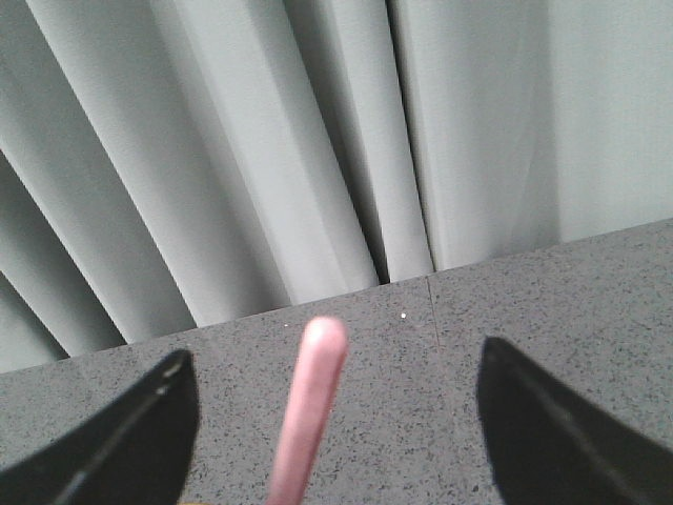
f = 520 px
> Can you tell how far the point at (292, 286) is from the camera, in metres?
0.507 m
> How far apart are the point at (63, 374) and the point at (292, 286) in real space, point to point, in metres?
0.243 m
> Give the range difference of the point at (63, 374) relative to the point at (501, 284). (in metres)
0.087 m
